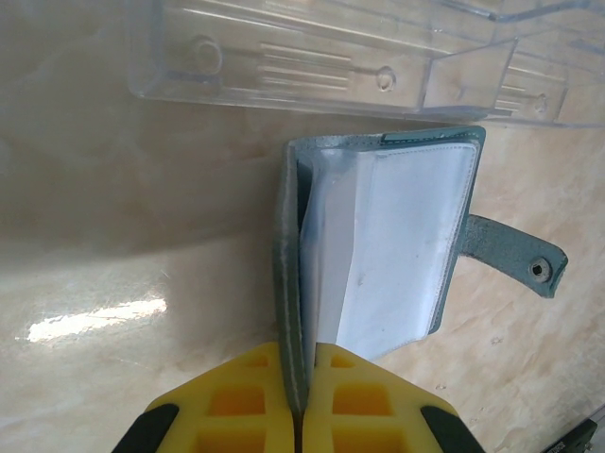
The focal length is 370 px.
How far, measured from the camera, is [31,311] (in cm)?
9.8

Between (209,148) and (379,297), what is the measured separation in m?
0.09

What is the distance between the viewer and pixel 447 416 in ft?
0.20

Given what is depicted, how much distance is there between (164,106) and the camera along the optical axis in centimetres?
9.6

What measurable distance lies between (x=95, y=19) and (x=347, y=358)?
0.09 m

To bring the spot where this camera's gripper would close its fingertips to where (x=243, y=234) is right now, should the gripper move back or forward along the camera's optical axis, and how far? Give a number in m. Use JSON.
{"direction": "forward", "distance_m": 0.028}

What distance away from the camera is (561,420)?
41.1 cm

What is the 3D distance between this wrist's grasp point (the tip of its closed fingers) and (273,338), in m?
0.05

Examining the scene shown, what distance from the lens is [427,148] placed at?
13.1cm

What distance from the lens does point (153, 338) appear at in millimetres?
119

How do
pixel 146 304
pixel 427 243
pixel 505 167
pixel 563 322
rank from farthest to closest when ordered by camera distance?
pixel 563 322
pixel 505 167
pixel 427 243
pixel 146 304

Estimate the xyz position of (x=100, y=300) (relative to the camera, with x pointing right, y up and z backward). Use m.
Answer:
(-0.056, -0.020, -0.106)

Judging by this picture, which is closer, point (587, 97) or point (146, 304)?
point (146, 304)

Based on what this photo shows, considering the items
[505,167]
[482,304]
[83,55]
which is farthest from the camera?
[482,304]

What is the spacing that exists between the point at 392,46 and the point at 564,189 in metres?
0.16

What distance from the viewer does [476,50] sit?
143 mm

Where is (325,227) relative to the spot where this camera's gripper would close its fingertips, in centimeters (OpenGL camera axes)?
(0.8, 3.5, -2.0)

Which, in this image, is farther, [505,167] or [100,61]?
[505,167]

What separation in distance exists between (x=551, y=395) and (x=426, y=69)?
1.222ft

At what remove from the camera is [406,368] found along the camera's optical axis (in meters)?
0.20

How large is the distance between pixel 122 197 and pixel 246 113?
0.136ft

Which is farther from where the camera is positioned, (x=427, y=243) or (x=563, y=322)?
(x=563, y=322)

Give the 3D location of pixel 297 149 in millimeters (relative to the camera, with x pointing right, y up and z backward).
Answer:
(0, 25, -115)

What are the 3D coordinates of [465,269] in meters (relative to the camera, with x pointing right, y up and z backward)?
(0.090, -0.021, -0.197)

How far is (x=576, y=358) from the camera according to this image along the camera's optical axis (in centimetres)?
35.3

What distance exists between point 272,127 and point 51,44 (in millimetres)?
58

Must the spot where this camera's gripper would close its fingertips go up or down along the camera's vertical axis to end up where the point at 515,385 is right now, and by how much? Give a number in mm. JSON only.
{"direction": "down", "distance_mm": 93}
